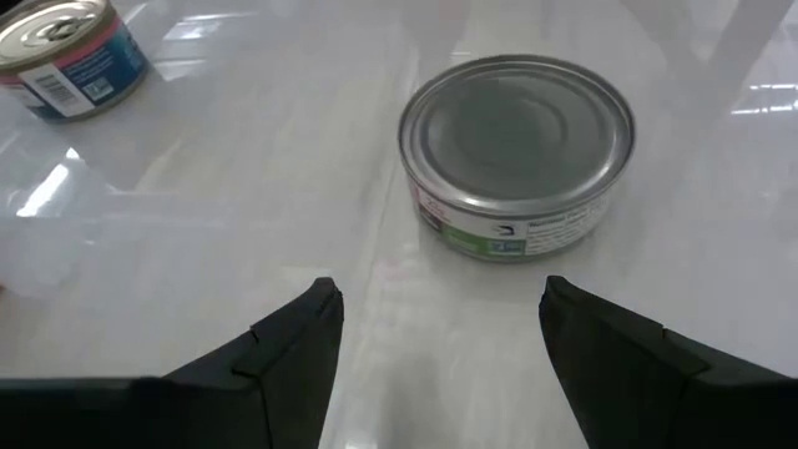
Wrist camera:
> Wider than 20 cm? I mean the can at x=516, y=125. (Y/N)
N
